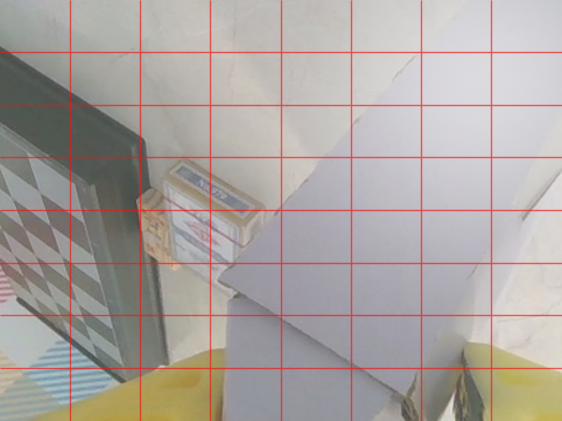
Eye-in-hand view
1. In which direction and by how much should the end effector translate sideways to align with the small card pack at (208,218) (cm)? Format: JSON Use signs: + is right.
{"right_cm": -7}
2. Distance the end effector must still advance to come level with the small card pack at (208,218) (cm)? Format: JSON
{"value_cm": 20}
